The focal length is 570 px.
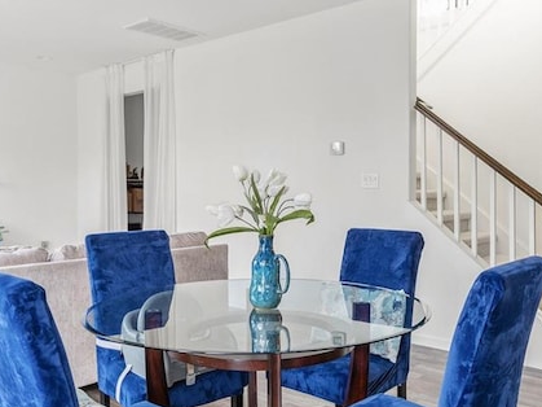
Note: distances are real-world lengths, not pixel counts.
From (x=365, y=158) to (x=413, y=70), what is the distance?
28.2 inches

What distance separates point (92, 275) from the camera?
2387 millimetres

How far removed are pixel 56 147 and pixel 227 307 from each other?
5.42 metres

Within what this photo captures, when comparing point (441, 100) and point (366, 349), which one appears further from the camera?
point (441, 100)

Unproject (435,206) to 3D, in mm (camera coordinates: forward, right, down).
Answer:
(5027, 1457, 29)

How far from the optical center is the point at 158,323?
190cm

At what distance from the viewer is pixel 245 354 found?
1.55 meters

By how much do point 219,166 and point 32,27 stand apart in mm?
2002

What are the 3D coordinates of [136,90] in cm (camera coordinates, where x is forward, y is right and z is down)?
(626, -146, -123)

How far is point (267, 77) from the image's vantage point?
491cm

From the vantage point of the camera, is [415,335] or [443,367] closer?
[443,367]

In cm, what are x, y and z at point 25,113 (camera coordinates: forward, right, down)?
(664, -283, -104)

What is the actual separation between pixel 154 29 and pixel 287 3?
1.32 m

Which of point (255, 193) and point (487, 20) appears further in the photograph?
point (487, 20)

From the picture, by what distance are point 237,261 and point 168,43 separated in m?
2.17

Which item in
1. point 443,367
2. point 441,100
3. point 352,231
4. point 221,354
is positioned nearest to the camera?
point 221,354

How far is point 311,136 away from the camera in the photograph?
4.61 meters

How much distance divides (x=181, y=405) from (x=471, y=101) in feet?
12.8

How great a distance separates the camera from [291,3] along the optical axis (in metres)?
4.31

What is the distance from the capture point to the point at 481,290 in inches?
47.1

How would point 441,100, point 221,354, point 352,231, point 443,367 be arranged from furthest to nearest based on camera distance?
point 441,100, point 443,367, point 352,231, point 221,354

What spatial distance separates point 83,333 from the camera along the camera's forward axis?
9.73 feet

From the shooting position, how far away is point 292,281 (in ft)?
8.83
